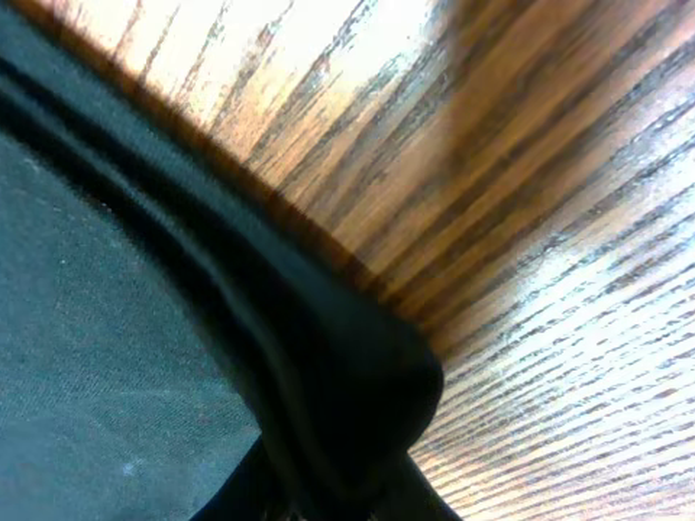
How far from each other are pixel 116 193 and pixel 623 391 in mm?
87

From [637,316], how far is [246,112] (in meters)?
0.063

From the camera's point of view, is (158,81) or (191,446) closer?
(158,81)

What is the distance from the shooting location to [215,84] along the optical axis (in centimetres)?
6.3

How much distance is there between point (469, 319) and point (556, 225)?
2.1 cm

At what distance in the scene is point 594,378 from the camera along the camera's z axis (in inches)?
3.05

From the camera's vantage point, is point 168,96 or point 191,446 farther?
point 191,446

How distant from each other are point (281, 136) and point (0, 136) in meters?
0.046

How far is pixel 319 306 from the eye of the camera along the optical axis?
0.076 meters

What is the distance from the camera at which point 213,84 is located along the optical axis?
0.205ft

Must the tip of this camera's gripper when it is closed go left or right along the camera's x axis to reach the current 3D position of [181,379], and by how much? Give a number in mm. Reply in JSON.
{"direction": "left", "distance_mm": 29}

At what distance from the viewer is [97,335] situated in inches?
3.58

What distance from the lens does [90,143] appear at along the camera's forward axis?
0.226ft

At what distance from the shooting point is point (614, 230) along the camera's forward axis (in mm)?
62

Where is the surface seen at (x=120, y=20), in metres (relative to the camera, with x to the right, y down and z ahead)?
(-0.030, -0.032, 0.060)

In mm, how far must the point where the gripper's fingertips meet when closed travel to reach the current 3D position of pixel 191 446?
37

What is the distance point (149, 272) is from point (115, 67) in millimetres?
33

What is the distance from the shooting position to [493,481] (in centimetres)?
10.0

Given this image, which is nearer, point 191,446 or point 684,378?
point 684,378

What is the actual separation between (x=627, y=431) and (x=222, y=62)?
0.290 ft

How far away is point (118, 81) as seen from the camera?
65 mm

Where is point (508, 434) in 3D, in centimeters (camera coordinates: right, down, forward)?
(3.1, 3.3, 9.0)

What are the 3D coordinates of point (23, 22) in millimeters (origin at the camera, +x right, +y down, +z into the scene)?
(-44, -33, 62)

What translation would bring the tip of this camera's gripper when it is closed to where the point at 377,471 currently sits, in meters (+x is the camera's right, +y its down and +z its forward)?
(0.008, -0.005, -0.029)
